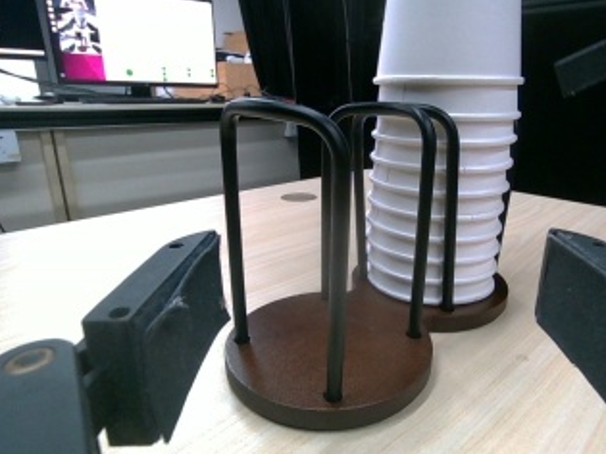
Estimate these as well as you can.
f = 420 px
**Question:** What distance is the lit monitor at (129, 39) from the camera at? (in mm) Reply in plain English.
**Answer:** The camera sees the lit monitor at (129, 39) at a depth of 1325 mm.

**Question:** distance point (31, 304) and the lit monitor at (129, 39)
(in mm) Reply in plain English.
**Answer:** In the real scene, point (31, 304) and the lit monitor at (129, 39) are separated by 1257 mm, point to point.

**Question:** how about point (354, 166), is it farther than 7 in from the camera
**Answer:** Yes

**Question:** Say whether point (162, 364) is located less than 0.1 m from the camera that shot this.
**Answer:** Yes

